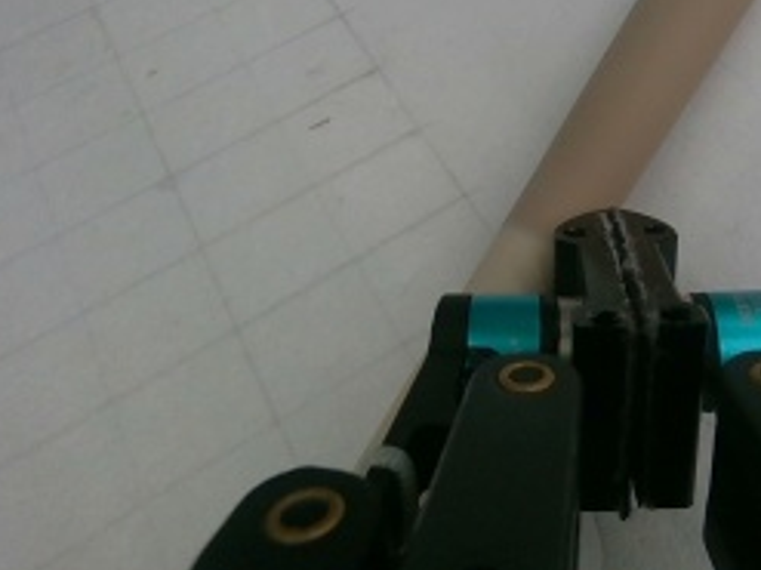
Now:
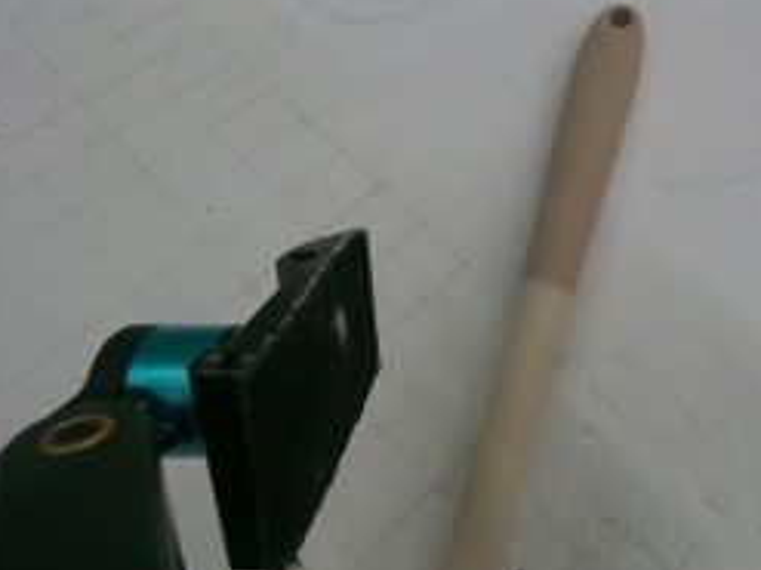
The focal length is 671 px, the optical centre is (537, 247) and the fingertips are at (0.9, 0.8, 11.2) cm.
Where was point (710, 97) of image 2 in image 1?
out of view
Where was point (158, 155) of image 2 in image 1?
out of view
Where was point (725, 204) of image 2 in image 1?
out of view
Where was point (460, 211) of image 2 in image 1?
[476, 116]
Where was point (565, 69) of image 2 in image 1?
out of view
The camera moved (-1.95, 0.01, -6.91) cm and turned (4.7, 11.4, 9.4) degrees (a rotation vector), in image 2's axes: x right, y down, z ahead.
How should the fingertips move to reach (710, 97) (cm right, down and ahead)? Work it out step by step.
Match in image 1: out of view, so can't triangulate
Depth ≈ 22.9 cm
Right of the camera = (x - centre x) * depth / focal length = (710 - 537) * 22.9 / 671 = 5.9 cm
Down from the camera = (y - centre y) * depth / focal length = (97 - 247) * 22.9 / 671 = -5.1 cm
Offset = (right, down, depth) - fingertips = (5.9, -5.1, 22.9) - (0.9, 0.8, 11.2) = (5.0, -5.9, 11.7) cm
Between the fingers? no
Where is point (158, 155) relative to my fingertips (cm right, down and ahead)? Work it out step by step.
Match in image 1: out of view, so can't triangulate
Depth ≈ 20.9 cm
Right of the camera = (x - centre x) * depth / focal length = (158 - 537) * 20.9 / 671 = -11.8 cm
Down from the camera = (y - centre y) * depth / focal length = (155 - 247) * 20.9 / 671 = -2.9 cm
Offset = (right, down, depth) - fingertips = (-11.8, -2.9, 20.9) - (0.9, 0.8, 11.2) = (-12.7, -3.7, 9.7) cm
Between the fingers? no
